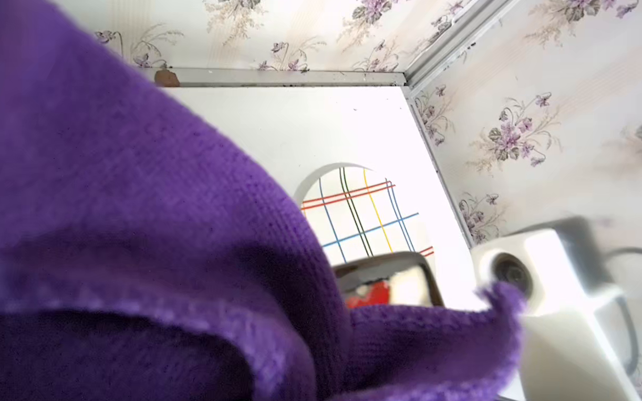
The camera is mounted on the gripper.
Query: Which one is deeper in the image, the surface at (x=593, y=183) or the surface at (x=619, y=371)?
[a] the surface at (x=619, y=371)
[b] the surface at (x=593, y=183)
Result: b
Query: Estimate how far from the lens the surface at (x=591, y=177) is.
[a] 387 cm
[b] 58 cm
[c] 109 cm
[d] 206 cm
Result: b
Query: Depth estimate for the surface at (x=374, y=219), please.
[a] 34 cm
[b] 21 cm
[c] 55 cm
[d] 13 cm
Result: c
